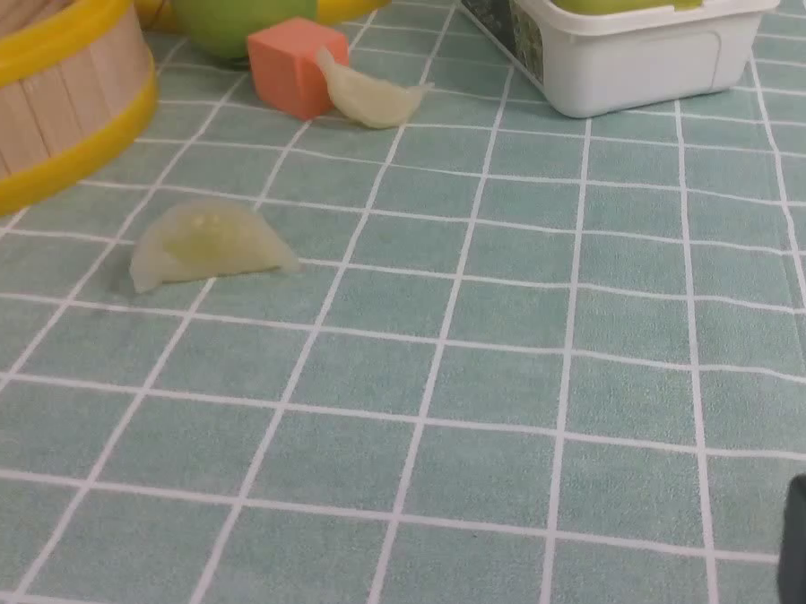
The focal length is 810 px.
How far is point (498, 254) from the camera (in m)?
0.352
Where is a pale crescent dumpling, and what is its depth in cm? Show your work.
Pixel: (209, 240)
Endpoints: (204, 198), (215, 276)
Size in the image = √((215 - 204)² + (276 - 198)²) = 79 px
True size ≈ 3.1 cm
Distance from the camera = focal length × true size / size in the image = 810 × 3.1 / 79 = 31.8 cm
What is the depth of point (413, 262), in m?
0.345
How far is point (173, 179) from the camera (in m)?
0.380
